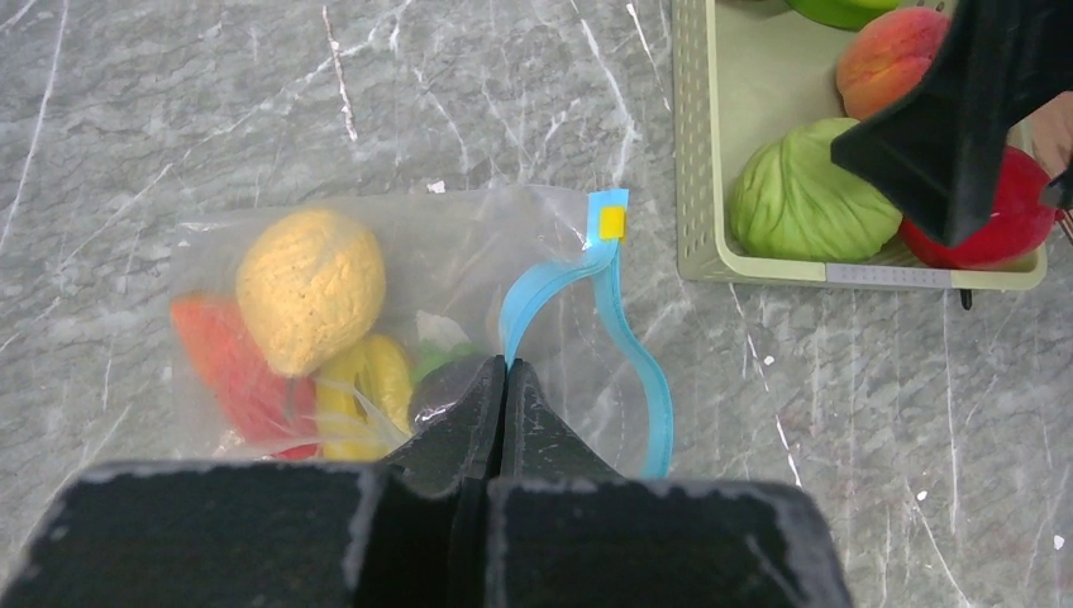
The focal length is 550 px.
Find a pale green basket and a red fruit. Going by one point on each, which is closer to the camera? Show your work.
Pale green basket: at (754, 53), depth ≈ 41.8 cm
Red fruit: at (266, 402), depth ≈ 29.2 cm
Depths: 29.2 < 41.8
Closer to the camera: red fruit
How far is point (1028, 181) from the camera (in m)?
0.294
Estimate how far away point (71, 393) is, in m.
0.326
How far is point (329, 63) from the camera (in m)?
0.379
